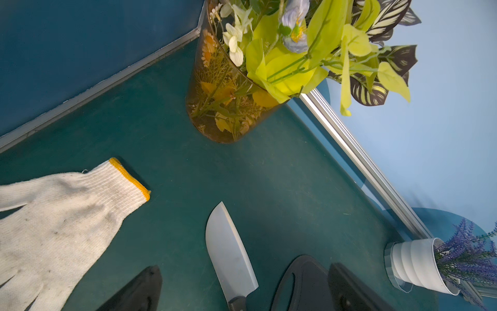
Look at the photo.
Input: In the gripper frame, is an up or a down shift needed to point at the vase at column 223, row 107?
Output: up
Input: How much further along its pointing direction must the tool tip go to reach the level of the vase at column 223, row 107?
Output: 223 millimeters
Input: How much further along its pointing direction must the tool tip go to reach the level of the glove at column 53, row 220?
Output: 90 millimeters
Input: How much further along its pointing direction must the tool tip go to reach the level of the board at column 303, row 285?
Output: 148 millimeters
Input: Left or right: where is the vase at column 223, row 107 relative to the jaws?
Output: left
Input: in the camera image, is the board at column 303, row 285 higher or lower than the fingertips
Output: lower
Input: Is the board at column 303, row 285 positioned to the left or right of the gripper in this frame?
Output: right
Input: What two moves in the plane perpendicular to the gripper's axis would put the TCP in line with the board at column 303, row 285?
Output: right 118 millimeters, down 274 millimeters
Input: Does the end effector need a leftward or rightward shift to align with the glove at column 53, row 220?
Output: left
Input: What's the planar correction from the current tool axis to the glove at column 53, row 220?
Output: left 222 millimeters, down 57 millimeters
